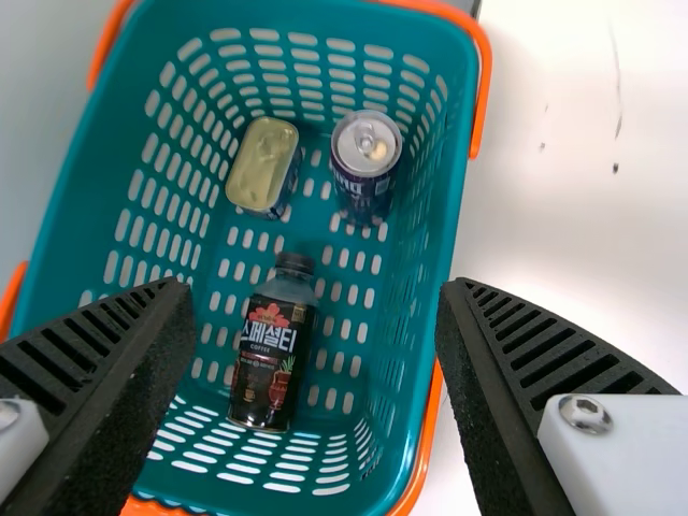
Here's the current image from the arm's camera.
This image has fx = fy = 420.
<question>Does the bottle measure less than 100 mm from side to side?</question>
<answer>Yep.</answer>
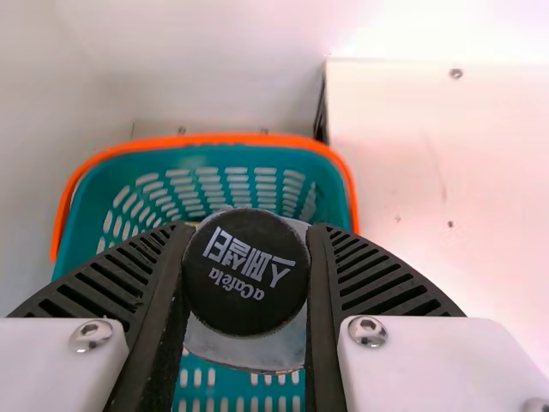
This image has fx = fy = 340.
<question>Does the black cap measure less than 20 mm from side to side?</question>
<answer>Nope.</answer>
